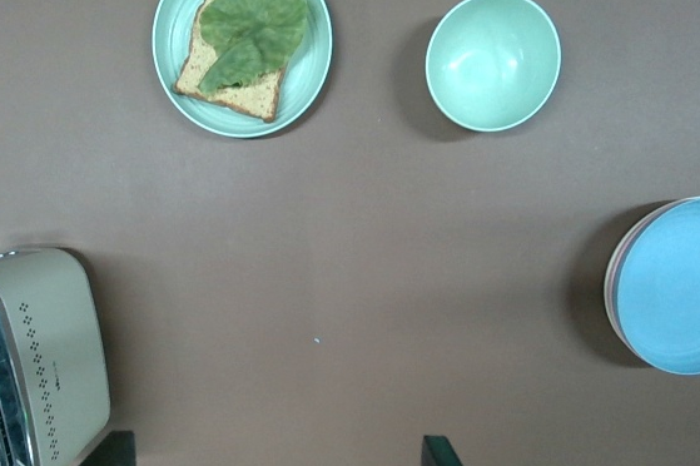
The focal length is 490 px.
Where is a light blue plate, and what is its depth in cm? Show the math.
Position in the image: (658, 267)
Edges: (655, 211), (655, 366)
Size in the image = 366 - 211 = 155 px
Physical size ~ 17.7 cm
Distance from the camera = focal length * physical size / size in the image = 490 * 17.7 / 155 = 56.0 cm
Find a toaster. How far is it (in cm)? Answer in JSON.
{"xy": [3, 328], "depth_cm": 44.0}
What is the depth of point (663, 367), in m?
0.55
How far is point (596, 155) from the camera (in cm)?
55.1
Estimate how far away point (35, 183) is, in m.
0.59
